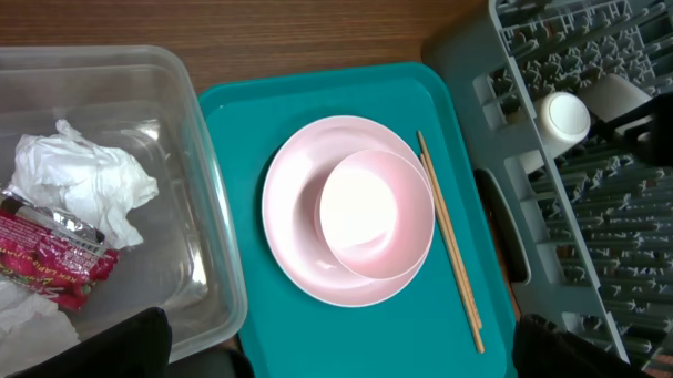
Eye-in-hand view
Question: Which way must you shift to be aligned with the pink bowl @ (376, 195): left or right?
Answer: right

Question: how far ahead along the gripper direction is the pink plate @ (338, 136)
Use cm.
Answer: 28.3

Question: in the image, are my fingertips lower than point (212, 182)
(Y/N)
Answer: Y

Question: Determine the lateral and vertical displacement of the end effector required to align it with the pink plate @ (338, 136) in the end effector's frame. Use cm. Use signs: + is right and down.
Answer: [-0.5, 3.0]

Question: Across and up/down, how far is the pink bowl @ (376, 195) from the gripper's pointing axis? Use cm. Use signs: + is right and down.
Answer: [3.4, 8.9]

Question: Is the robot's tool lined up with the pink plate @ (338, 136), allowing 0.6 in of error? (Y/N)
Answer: N

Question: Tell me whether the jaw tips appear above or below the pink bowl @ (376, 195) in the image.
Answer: below

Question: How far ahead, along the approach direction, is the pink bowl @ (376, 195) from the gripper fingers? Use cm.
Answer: 27.0

